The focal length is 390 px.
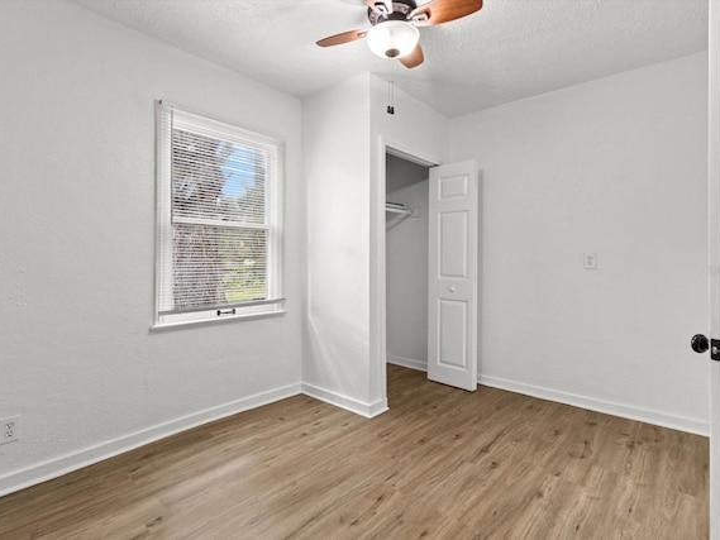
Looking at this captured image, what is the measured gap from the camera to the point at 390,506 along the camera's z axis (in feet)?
6.16

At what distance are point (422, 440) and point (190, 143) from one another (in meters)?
2.54

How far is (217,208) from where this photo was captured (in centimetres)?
283

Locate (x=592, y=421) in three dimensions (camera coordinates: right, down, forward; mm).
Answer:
(1699, 1110, 2899)

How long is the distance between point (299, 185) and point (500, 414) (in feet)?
8.13

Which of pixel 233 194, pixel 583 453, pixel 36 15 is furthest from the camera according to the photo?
pixel 233 194

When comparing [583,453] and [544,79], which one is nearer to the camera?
[583,453]

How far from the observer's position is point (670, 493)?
2011 millimetres

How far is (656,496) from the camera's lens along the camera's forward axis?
6.53 feet

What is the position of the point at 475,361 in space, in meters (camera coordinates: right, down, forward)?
(1.03, 0.81, 3.52)

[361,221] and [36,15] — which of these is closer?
[36,15]

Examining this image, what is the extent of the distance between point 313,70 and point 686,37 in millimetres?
2419

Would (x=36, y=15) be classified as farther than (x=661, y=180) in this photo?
No

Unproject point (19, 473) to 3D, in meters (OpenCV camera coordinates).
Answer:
(-1.74, 1.04, 1.95)

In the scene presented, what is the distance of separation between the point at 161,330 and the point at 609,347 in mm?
3278

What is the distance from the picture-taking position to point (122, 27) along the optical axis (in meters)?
2.33

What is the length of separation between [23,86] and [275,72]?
1.55m

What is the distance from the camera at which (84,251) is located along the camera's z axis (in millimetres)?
2186

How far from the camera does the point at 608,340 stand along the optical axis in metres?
3.08

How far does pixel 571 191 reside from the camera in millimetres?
3226

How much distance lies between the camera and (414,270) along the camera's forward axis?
433 cm

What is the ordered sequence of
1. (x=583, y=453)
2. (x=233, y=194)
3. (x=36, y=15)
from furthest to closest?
1. (x=233, y=194)
2. (x=583, y=453)
3. (x=36, y=15)

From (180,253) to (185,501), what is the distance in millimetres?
1494
